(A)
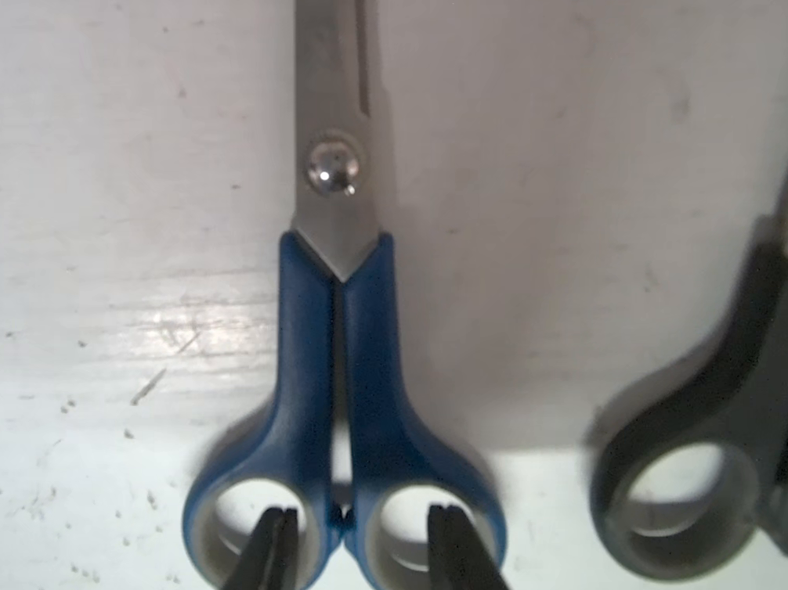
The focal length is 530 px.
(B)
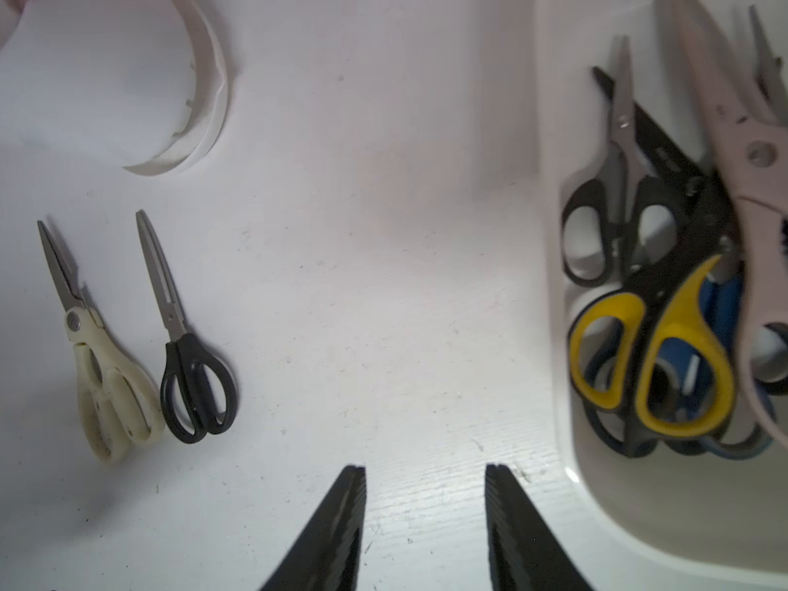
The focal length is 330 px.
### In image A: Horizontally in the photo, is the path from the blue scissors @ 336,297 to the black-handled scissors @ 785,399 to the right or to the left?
right

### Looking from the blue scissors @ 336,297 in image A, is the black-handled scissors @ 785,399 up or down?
down

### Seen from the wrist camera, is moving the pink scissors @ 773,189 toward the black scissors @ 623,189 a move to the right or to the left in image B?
left

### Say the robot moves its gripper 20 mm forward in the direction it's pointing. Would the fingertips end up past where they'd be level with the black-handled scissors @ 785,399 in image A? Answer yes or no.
yes

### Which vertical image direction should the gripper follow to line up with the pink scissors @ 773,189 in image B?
up

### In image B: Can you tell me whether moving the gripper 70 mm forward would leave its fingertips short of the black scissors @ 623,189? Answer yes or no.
yes

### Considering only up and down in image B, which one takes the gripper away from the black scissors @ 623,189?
down

